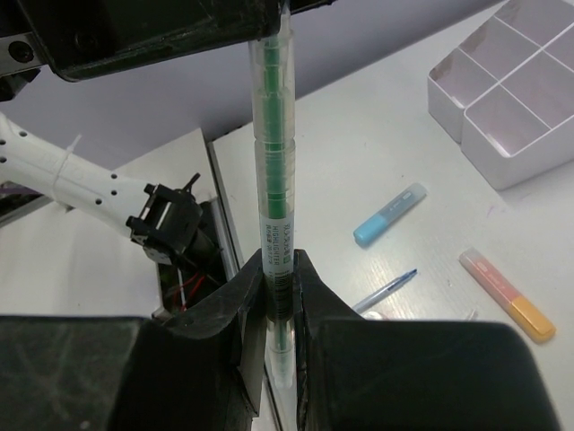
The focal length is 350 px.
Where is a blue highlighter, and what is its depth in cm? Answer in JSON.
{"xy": [371, 229], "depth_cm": 46.8}
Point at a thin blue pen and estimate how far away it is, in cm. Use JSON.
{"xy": [399, 282], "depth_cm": 43.3}
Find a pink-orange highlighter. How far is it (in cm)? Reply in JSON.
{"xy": [529, 318], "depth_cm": 36.0}
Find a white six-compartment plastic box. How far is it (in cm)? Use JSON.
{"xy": [500, 92], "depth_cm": 43.4}
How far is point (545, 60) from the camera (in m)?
0.410
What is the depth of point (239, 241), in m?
0.545
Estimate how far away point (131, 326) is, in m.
0.034
